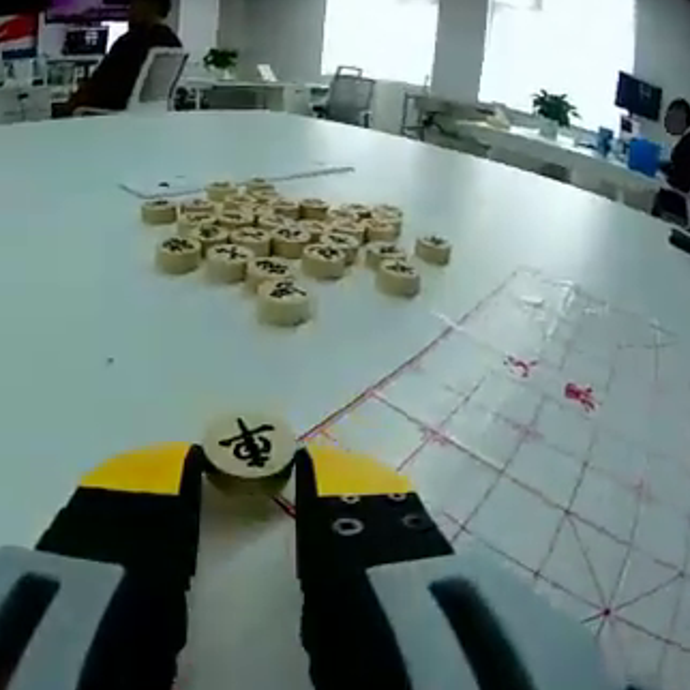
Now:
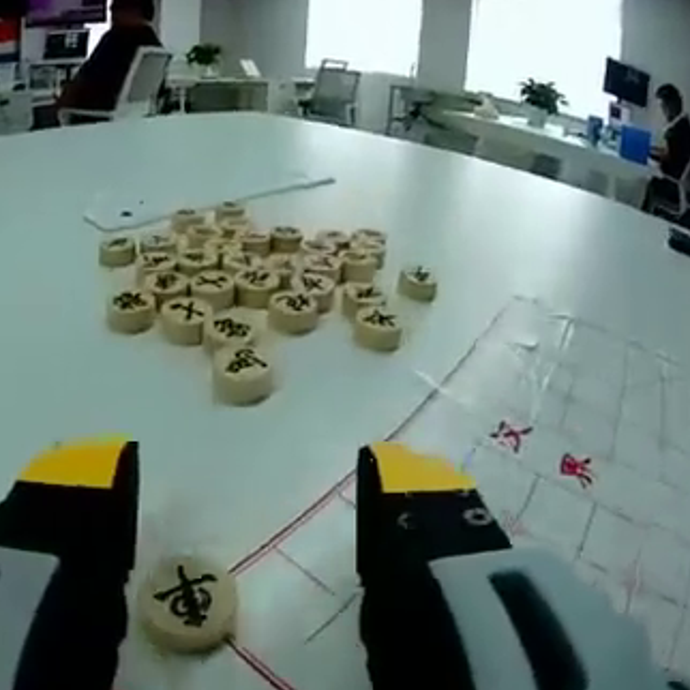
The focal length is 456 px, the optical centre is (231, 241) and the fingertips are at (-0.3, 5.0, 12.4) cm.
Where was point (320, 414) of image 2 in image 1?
[350, 339]
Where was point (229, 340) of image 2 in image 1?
[270, 276]
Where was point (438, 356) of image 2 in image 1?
[453, 303]
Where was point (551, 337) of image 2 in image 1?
[554, 299]
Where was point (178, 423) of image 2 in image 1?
[227, 340]
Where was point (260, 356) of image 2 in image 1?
[299, 287]
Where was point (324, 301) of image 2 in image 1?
[350, 254]
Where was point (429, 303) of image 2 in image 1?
[443, 266]
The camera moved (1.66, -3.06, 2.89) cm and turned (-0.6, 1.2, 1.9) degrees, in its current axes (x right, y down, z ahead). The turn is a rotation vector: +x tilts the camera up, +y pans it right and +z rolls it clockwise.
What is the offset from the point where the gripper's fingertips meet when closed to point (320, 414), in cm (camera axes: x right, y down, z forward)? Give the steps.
Match in image 1: (350, 339)
Lens distortion: too large to triangulate
Depth ~ 17.7 cm
Right of the camera ~ 3.7 cm
Down from the camera ~ 7.2 cm
Offset = (right, down, depth) - fingertips = (3.7, 7.2, 17.7) - (-0.3, 5.0, 12.4) = (4.0, 2.2, 5.3) cm
Between the fingers? no
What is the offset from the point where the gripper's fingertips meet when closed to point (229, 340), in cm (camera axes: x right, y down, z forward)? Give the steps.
Match in image 1: (270, 276)
Lens distortion: small
Corrected for the turn = (270, 276) rotated by (0.6, -1.2, -1.9) degrees = (261, 270)
Parallax in y = 270 - 340 = -70 px
Pixels from centre = 270 - 241 = 29 px
Depth = (focal length * move down - pixels from centre * move ahead) / parallax = (456 * (-3.06) - 29 * 2.89) / (-70) = (-1395.36 - 83.81) / (-70) = -1479.17 / (-70) = 21.1 cm
Right of the camera = (x - centre x) * depth / focal length = (229 - 231) * 21.1 / 456 = -0.1 cm
Down from the camera = (y - centre y) * depth / focal length = (340 - 241) * 21.1 / 456 = 4.6 cm
Offset = (right, down, depth) - fingertips = (-0.1, 4.6, 21.1) - (-0.3, 5.0, 12.4) = (0.2, -0.4, 8.7) cm
Between the fingers? no
